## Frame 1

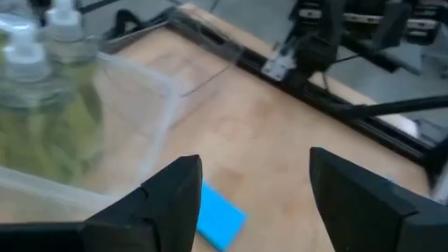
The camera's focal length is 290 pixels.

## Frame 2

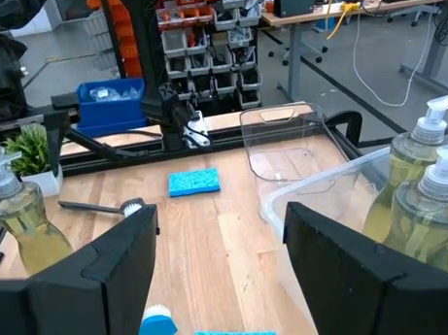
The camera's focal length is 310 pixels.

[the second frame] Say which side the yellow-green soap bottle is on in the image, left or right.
Right.
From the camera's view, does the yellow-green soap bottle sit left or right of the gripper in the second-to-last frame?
Left.
